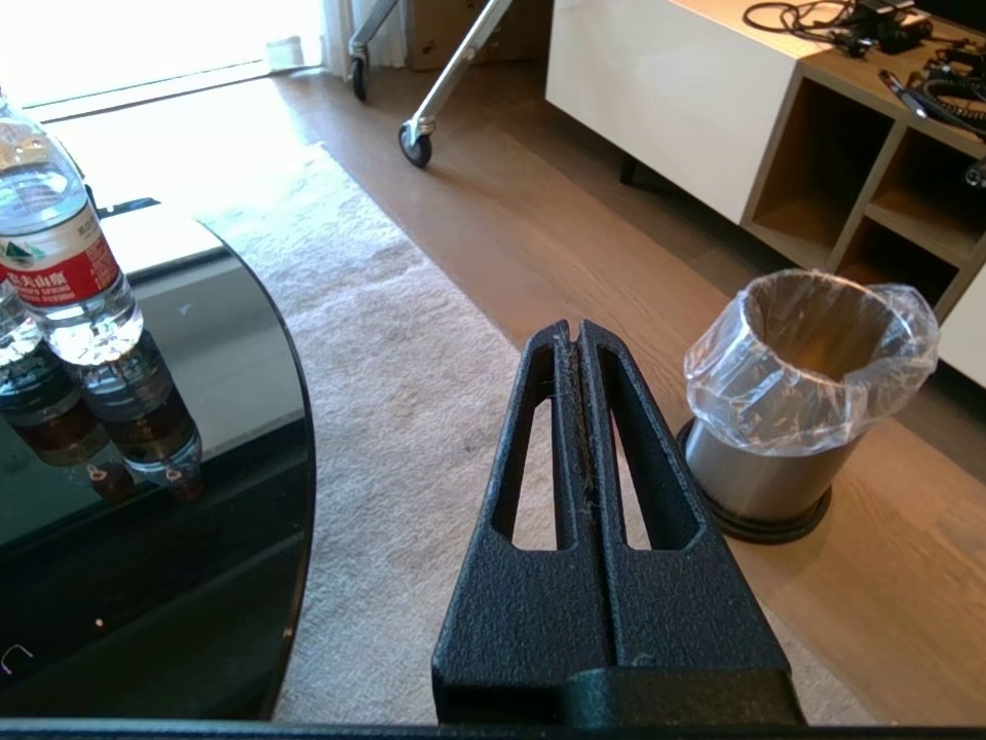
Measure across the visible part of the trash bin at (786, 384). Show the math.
True size ≈ 20.8 cm
Endpoints: (711, 328), (858, 439)
Size in the image = sqrt((858 - 711)^2 + (439 - 328)^2) = 184 px
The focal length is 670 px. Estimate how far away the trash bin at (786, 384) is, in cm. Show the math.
Depth = focal length * true size / size in the image = 670 * 20.8 / 184 = 75.7 cm
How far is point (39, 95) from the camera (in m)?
1.638
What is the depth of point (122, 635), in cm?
35.1
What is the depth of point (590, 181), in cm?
155.4
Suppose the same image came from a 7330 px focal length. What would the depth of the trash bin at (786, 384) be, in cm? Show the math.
Depth = focal length * true size / size in the image = 7330 * 20.8 / 184 = 828.6 cm
